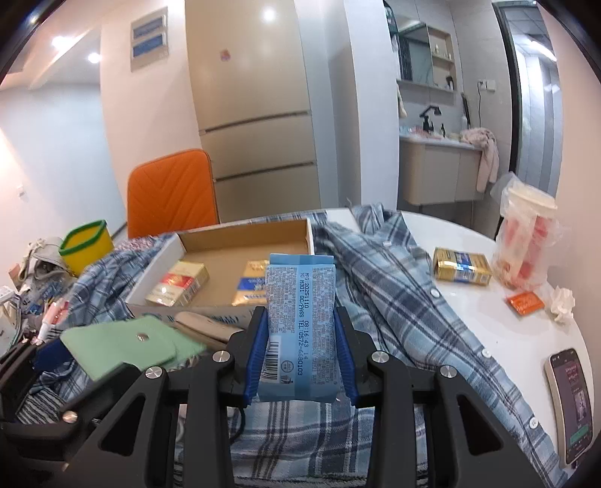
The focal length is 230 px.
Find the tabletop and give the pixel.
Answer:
(499,330)

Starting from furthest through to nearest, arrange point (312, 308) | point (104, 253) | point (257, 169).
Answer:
point (257, 169) > point (104, 253) > point (312, 308)

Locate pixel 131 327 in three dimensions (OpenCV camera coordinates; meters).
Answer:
(-0.124, 0.055, 0.130)

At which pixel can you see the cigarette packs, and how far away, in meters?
(176, 287), 0.272 meters

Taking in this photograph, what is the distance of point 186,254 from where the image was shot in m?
0.39

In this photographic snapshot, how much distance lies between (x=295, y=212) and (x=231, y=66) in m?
0.78

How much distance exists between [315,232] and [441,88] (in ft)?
6.05

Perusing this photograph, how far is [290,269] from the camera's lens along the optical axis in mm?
125

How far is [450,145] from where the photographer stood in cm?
107.9

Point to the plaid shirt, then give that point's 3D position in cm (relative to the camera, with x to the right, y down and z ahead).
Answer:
[379,296], at (8.1, 4.4, 22.2)

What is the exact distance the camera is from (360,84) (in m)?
0.89

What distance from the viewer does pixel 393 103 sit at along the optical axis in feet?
3.13

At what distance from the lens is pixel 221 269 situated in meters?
0.34

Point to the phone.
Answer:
(571, 405)

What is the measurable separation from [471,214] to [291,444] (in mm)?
2191

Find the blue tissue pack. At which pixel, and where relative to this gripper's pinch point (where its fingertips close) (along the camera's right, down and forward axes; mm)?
(298, 326), offset (-2, 0, -19)

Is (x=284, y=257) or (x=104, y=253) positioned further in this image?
(x=104, y=253)

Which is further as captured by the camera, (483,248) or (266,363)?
(483,248)

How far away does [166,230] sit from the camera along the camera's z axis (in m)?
0.59

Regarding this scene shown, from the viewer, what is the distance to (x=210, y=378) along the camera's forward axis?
0.212 feet

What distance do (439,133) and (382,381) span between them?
1.97 m

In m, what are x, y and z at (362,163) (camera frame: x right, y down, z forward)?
(0.328, -0.471, 1.123)
